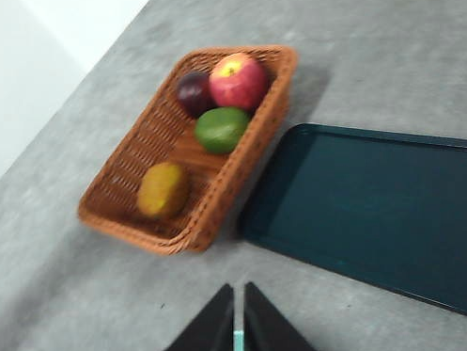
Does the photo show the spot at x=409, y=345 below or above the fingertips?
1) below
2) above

1

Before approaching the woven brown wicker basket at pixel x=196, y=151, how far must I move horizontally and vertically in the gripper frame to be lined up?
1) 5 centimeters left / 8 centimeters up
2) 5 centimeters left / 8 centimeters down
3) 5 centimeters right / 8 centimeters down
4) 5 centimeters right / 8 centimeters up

2

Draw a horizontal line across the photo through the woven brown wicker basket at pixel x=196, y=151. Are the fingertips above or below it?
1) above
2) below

2

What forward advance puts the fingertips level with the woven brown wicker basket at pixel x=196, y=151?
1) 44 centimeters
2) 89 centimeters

1

